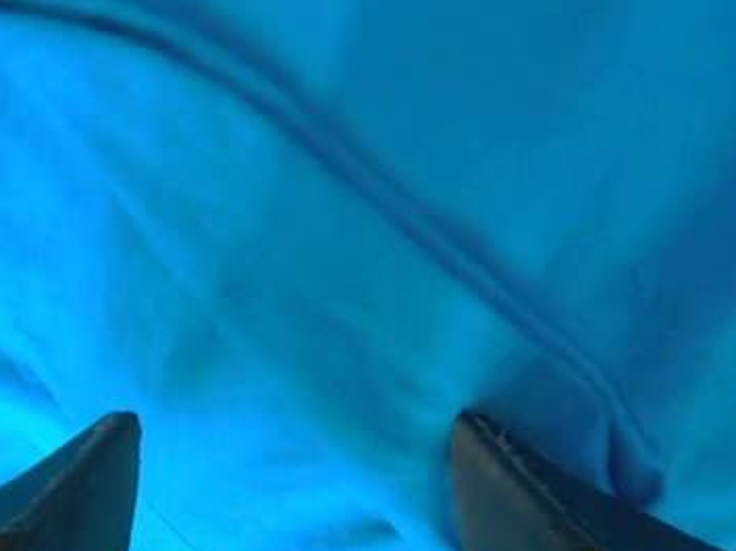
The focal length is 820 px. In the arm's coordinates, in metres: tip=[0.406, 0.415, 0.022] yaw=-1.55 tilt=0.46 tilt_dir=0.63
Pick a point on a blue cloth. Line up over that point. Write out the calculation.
Blue cloth: pixel (298, 138)
Going straight down, the gripper lands at: (295, 426)
Offset right in the image ≈ 0.001 m
Offset up in the image ≈ 0.053 m
Image right, in the arm's axes = (cos(yaw), sin(yaw)) = (cos(-1.55), sin(-1.55)) = (0.021, -1.000)
Image up, in the arm's axes = (-sin(yaw), cos(yaw)) = (1.000, 0.021)
Move = offset right × image right + offset up × image up = 0.001 × (0.021, -1.000) + 0.053 × (1.000, 0.021) = (0.053, 0.000) m
Goal = tip + move = (0.406, 0.415) + (0.053, 0.000) = (0.459, 0.415) m
Distance to move = √(0.053² + 0.000²) = 0.053 m
Lined up to begin with (within 0.02 m)? 0.053 ≥ 0.02, so no
